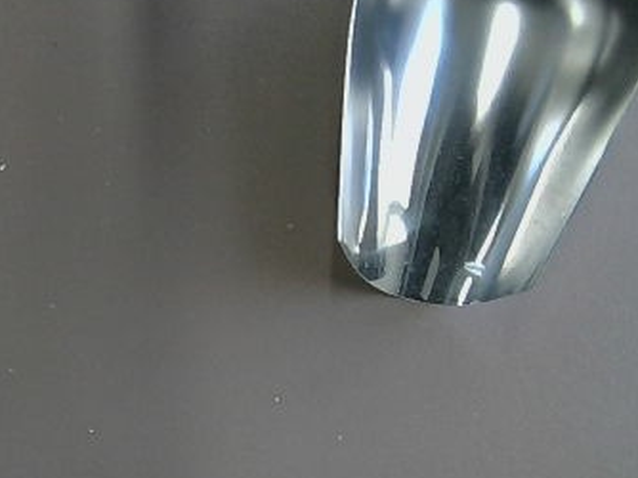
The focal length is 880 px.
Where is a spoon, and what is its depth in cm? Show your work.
Location: (510, 8)
Edge pixels: (349, 69), (630, 93)
Span in pixels = √((630 - 349)² + (93 - 69)²) = 282 px
True span ≈ 9.1 cm
Distance from the camera = focal length · true span / span in pixels = 880 · 9.1 / 282 = 28.4 cm
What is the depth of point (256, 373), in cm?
32.5
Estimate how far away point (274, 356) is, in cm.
32.5
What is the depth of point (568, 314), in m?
0.319
